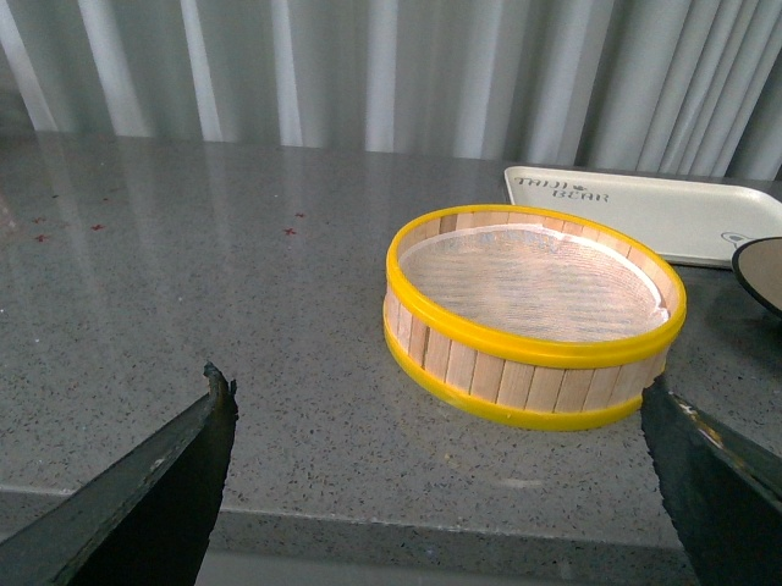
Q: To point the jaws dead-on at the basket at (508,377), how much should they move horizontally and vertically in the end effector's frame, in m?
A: Move 0.063 metres to the right and 0.119 metres down.
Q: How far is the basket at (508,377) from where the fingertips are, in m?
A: The basket at (508,377) is 0.205 metres away.
